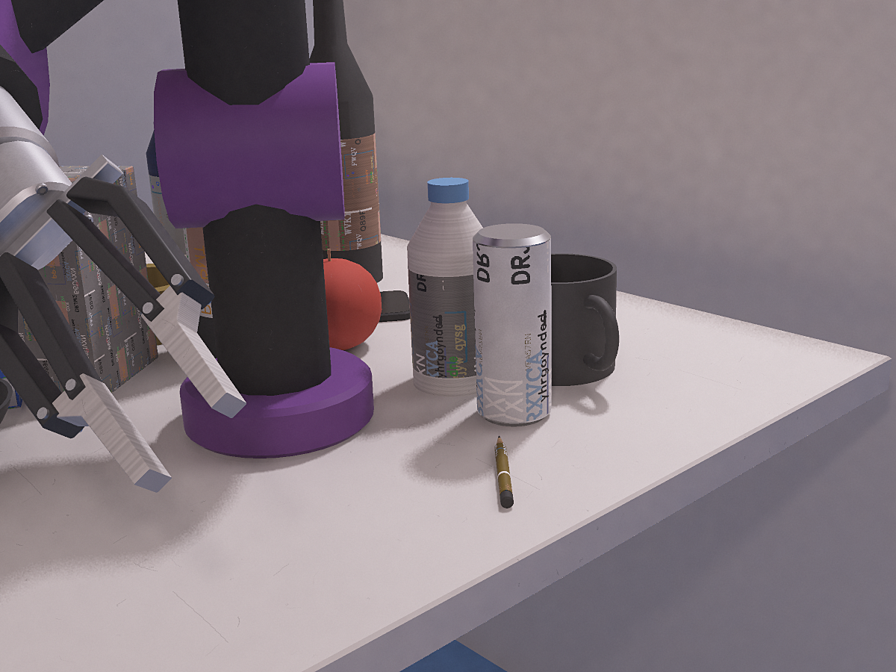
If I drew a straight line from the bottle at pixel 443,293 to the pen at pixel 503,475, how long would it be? Around 16.9 centimetres.
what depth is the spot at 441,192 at Approximately 76.8 centimetres.
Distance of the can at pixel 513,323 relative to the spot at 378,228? Just about 40.3 centimetres.
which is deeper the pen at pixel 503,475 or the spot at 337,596 The pen at pixel 503,475 is more distant.
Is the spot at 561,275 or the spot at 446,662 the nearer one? The spot at 561,275, it seems.
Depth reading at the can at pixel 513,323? The camera is 71.7 centimetres from the can at pixel 513,323.
